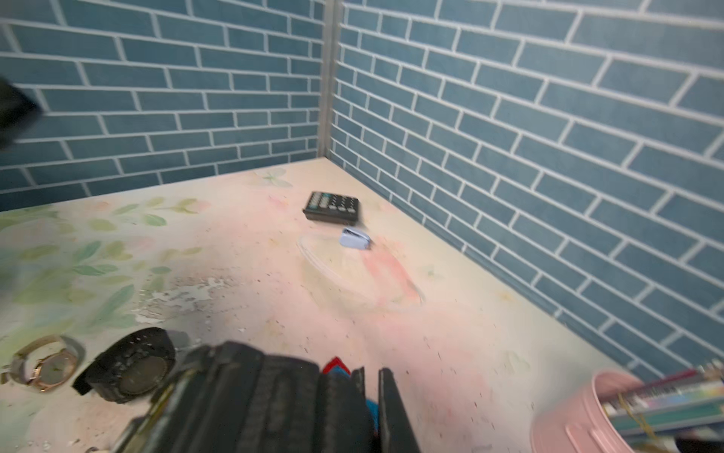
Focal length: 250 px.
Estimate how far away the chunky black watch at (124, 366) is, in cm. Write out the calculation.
Real size ≈ 6.1 cm
Opposite edges: (111, 346), (142, 394)
Apparent size = √((142 − 111)² + (394 − 346)²) = 57 px
Distance = focal length × real size / apparent size = 250 × 6.1 / 57 = 26.8 cm
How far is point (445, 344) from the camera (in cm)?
41.3
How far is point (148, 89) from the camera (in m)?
0.524
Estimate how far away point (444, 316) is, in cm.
45.8
